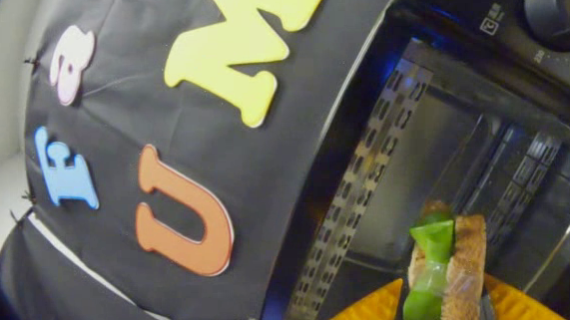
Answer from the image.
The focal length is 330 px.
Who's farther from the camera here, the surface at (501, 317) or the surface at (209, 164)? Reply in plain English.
Between the surface at (501, 317) and the surface at (209, 164), the object deeper in the scene is the surface at (209, 164).

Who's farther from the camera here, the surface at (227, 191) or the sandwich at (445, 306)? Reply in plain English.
Between the surface at (227, 191) and the sandwich at (445, 306), the object deeper in the scene is the surface at (227, 191).

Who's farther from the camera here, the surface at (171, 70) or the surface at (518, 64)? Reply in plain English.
Between the surface at (171, 70) and the surface at (518, 64), the object deeper in the scene is the surface at (171, 70).

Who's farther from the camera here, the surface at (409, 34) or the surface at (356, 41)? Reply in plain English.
Between the surface at (409, 34) and the surface at (356, 41), the object deeper in the scene is the surface at (356, 41).

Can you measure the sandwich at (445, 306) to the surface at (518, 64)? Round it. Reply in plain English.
The real-world distance between the sandwich at (445, 306) and the surface at (518, 64) is approximately 11 centimetres.

